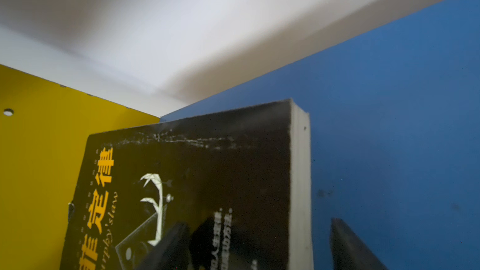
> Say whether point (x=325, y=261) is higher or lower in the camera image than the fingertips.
lower
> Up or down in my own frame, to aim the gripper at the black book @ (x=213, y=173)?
up
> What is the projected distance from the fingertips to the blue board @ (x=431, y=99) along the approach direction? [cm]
4.0
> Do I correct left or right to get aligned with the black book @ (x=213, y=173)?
left
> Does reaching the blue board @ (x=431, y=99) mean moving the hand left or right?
right
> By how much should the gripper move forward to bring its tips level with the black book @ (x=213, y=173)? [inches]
0.5
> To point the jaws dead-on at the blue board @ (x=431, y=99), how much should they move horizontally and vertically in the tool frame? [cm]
right by 9.4 and up by 4.3
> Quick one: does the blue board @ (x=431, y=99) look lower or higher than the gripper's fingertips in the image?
higher
